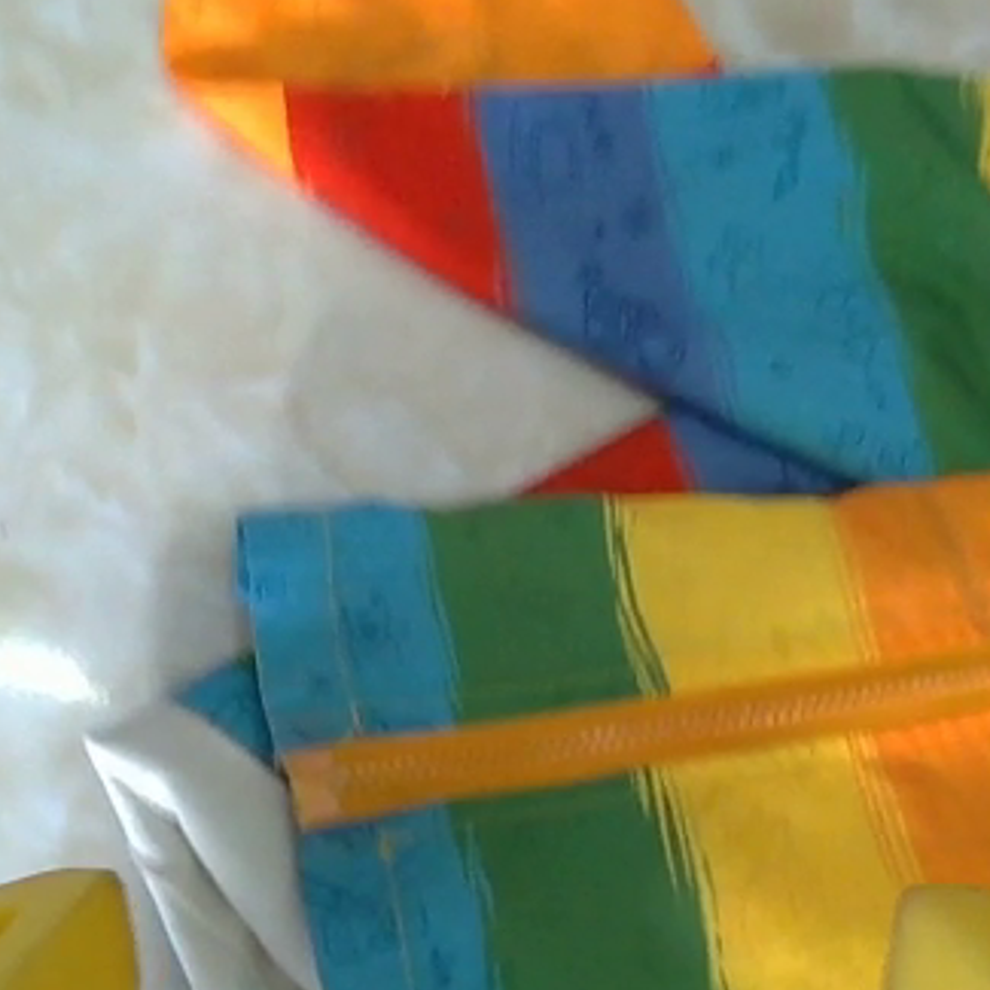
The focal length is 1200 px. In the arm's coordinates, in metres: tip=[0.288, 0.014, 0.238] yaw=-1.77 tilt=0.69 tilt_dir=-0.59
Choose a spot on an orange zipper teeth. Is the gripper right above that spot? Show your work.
Orange zipper teeth: at (357, 781)
Going straight down, the gripper lands at: (250, 784)
Offset right in the picture ≈ 0.025 m
Offset up in the picture ≈ 0.001 m
Picture right, in the arm's axes = (cos(yaw), sin(yaw)) = (cos(-1.77), sin(-1.77)) = (-0.198, -0.980)
Picture up, in the arm's axes = (-sin(yaw), cos(yaw)) = (0.980, -0.198)
Move = offset right · picture right + offset up · picture up = 0.025 · (-0.198, -0.980) + 0.001 · (0.980, -0.198) = (-0.004, -0.025) m
Goal = tip + move = (0.288, 0.014) + (-0.004, -0.025) = (0.284, -0.011) m
Distance to move = √((-0.004)² + (-0.025)²) = 0.025 m
Lined up (within 0.02 m)? 0.025 ≥ 0.02, so no
